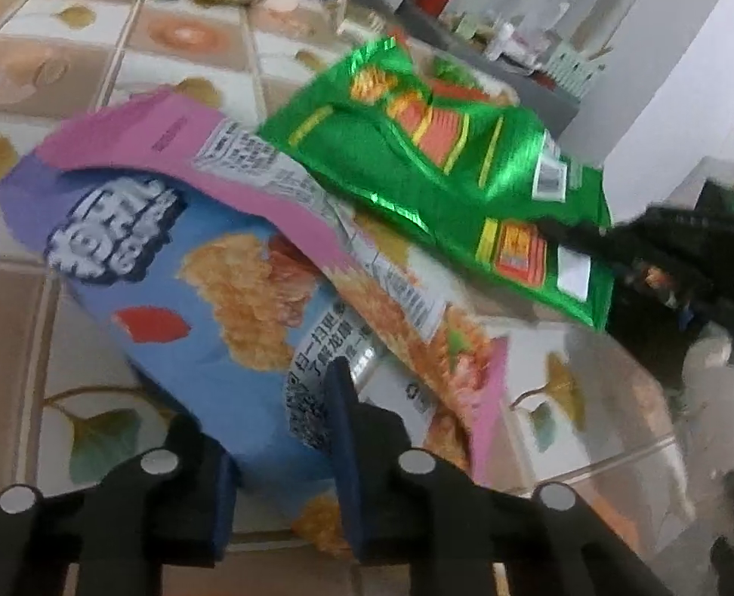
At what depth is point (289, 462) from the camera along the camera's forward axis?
0.329 feet

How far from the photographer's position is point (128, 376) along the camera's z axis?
0.139 meters

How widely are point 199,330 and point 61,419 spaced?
66 millimetres

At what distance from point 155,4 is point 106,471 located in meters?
0.369

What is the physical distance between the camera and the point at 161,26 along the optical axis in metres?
0.285

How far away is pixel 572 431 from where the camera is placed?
9.39 inches

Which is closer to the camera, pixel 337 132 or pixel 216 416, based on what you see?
pixel 216 416

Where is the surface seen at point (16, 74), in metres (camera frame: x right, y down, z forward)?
(-0.193, -0.127, 0.186)

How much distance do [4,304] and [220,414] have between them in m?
0.100

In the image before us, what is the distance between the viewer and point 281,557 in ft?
0.430

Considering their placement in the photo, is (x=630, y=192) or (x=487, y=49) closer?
(x=487, y=49)

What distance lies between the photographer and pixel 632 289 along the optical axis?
24.2 centimetres

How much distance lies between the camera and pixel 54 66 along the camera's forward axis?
0.672ft

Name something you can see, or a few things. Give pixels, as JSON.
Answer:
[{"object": "blue-and-pink snack bag", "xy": [196, 276]}, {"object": "green wrapper", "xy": [438, 155]}]

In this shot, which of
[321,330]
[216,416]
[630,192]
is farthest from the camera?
[630,192]

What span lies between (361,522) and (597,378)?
262mm

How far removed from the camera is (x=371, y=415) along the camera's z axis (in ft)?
0.322

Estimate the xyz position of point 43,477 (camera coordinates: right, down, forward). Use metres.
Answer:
(-0.092, 0.056, 0.106)
